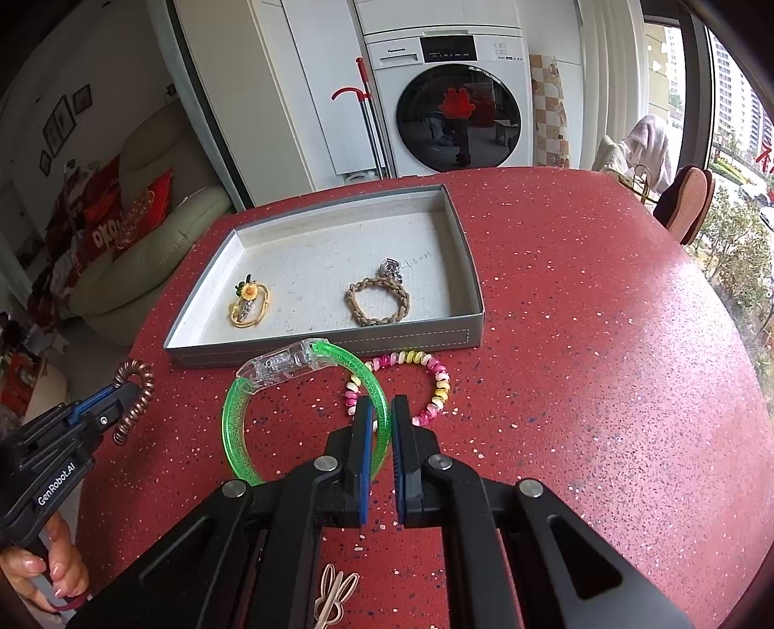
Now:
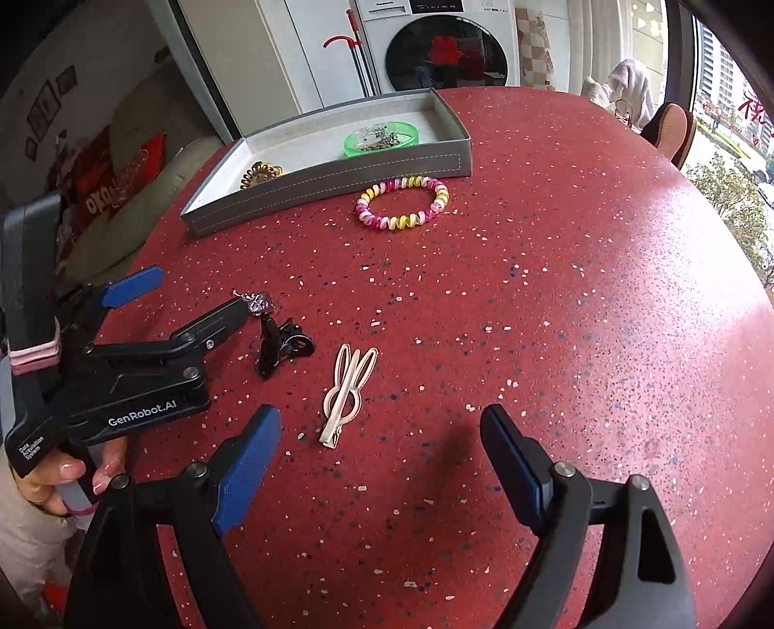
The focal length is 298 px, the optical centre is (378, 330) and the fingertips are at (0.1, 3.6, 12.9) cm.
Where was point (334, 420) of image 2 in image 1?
[322, 623]
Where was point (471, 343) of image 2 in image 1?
[444, 578]
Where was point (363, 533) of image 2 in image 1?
out of view
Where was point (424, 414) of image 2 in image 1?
[395, 628]
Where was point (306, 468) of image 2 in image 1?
out of view
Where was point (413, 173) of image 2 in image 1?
[413, 347]
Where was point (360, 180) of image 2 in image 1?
[352, 350]
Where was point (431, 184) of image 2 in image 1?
[432, 367]
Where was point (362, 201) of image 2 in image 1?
[352, 386]
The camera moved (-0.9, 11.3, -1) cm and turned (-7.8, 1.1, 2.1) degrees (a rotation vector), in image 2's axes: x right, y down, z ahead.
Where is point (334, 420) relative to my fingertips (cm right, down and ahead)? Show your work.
In image 1: (322, 623)
Lens distortion: too large to triangulate
Estimated depth ≈ 13.7 cm
Right of the camera ≈ -2.1 cm
Down from the camera ≈ 4.3 cm
From the fingertips = (right, down, depth) − fingertips = (-2.1, 4.3, 13.7) − (0.1, 3.6, 12.9) = (-2.2, 0.7, 0.8) cm
Between the fingers? maybe
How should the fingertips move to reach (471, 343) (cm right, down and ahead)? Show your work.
In image 1: (444, 578)
Lens distortion: too large to triangulate
Estimated depth ≈ 14.9 cm
Right of the camera ≈ 4.8 cm
Down from the camera ≈ 0.7 cm
From the fingertips = (right, down, depth) − fingertips = (4.8, 0.7, 14.9) − (0.1, 3.6, 12.9) = (4.7, -2.9, 2.0) cm
Between the fingers? no
